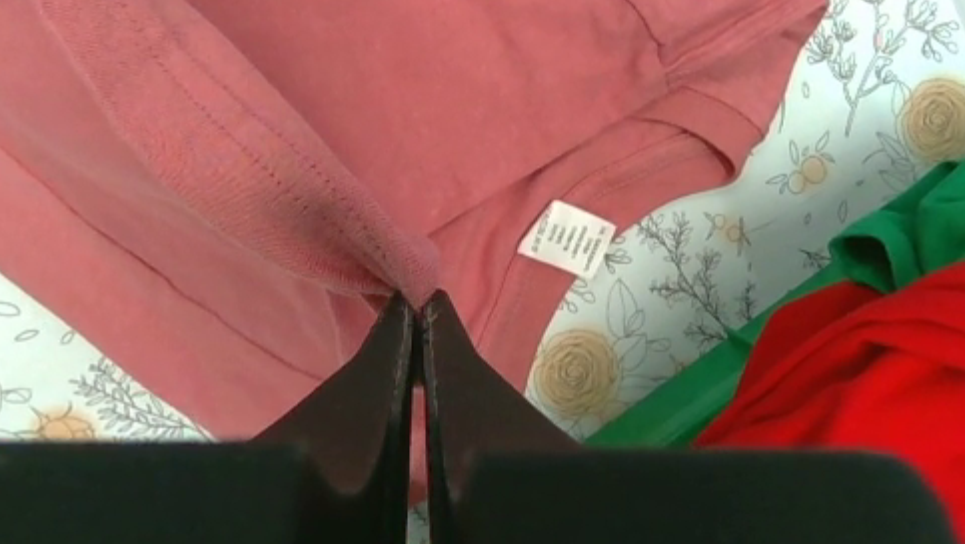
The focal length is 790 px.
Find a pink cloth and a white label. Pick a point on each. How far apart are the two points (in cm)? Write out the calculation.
Pink cloth: at (480, 9), depth ≈ 31.2 cm
White label: at (570, 239), depth ≈ 32.4 cm
Offset in the image plane ≈ 9.9 cm
Depth offset = 32.4 - 31.2 = 1.2 cm
Straight-line distance = sqrt(offset in the image plane^2 + depth offset^2) = sqrt(9.9^2 + 1.2^2) = 10.0 cm
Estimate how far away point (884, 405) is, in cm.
22.0
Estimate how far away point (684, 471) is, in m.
0.033
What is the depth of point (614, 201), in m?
0.329
